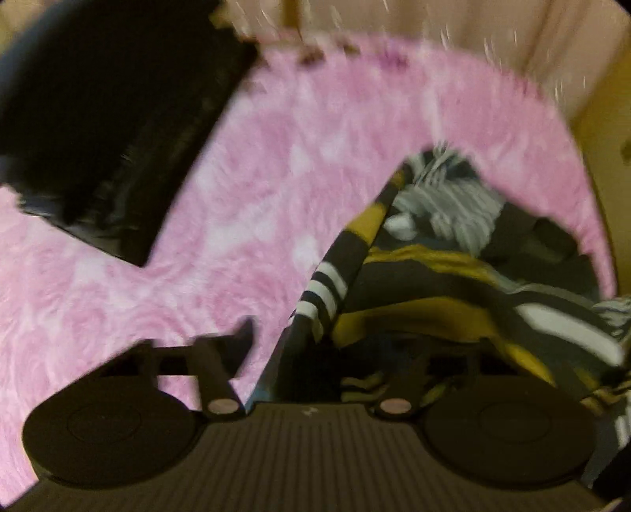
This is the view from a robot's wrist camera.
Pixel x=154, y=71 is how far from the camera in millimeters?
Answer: It's roughly 234 millimeters from the lens.
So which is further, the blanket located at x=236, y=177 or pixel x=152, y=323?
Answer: The farther one is the blanket located at x=236, y=177.
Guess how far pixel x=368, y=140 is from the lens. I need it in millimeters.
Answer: The depth is 288 millimeters.
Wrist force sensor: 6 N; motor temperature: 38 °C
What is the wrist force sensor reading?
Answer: The wrist force sensor reads 6 N.
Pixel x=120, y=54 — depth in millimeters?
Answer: The depth is 182 millimeters.
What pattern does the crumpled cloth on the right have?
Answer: It has yellow and white stripes on a dark background.
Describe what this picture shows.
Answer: A robot gripper is above a fluffy pink surface with a crumpled striped cloth on the right and a shiny black item at the upper left.
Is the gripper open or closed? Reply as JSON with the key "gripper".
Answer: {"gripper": "open"}
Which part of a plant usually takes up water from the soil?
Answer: The roots usually take up water from the soil.
